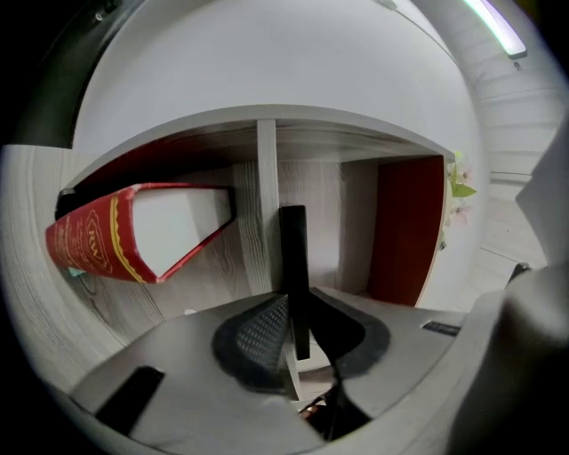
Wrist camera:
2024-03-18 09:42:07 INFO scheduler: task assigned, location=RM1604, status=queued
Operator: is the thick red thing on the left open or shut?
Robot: shut
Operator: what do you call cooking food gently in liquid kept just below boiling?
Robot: simmering
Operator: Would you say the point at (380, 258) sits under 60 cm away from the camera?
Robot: Yep.
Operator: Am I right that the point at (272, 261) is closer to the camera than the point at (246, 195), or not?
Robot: Yep.
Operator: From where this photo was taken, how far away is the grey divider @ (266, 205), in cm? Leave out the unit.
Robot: 9.6
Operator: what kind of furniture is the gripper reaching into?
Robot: a shelf unit with compartments
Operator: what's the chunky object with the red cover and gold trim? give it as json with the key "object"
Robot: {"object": "book"}
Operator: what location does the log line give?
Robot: the location in the log is RM1604.
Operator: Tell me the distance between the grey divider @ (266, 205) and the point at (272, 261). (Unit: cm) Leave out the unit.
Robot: 4.3
